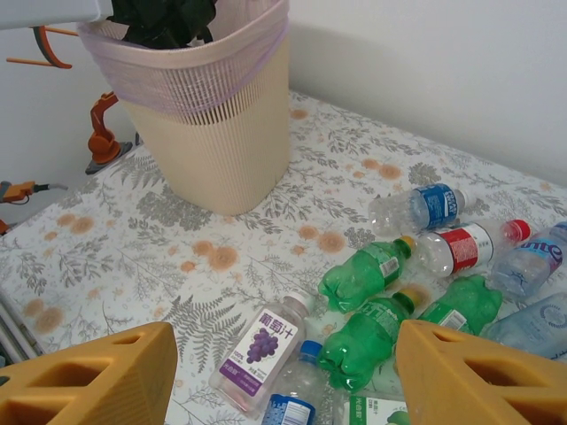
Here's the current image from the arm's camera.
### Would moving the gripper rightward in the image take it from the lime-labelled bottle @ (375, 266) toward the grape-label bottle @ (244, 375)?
No

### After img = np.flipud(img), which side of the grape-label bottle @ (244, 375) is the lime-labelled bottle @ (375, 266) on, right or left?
Right

